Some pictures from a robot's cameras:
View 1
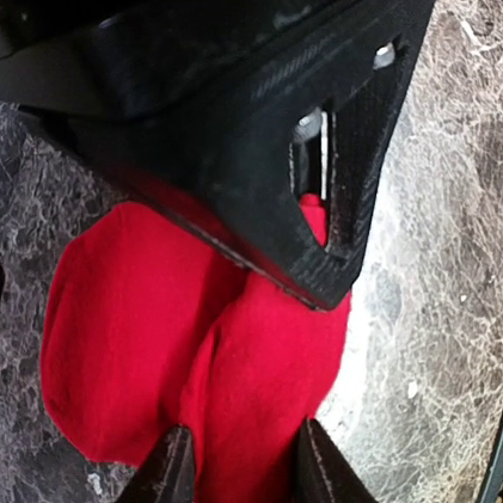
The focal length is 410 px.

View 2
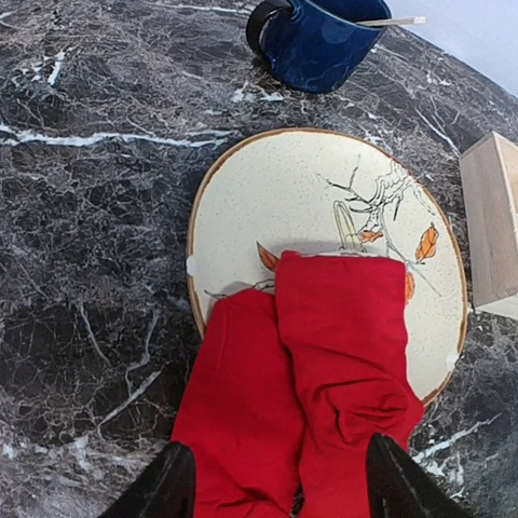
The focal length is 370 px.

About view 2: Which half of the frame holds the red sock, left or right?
Right
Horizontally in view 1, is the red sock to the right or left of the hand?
Left
